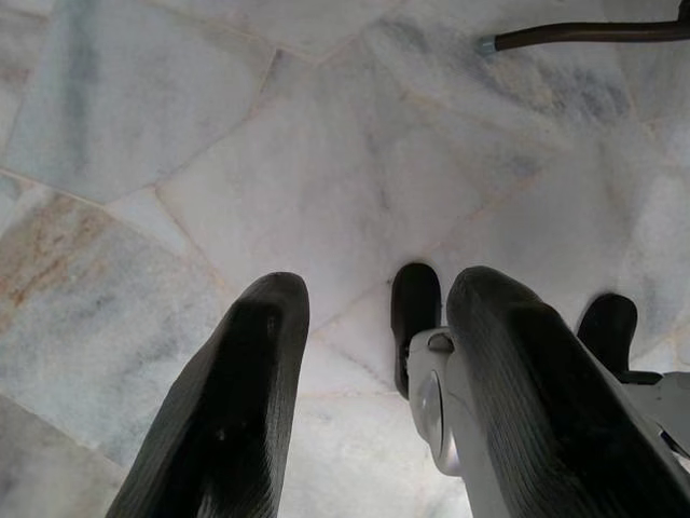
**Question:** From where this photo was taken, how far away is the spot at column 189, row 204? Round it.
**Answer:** Roughly 66cm

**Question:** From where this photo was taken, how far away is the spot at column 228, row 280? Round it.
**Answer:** Roughly 66cm

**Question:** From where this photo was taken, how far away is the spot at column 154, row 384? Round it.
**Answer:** Roughly 67cm

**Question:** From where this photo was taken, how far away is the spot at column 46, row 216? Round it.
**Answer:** Roughly 67cm

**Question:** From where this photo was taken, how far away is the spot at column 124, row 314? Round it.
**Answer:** Roughly 67cm

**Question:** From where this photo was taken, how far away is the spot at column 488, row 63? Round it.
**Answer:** Roughly 65cm

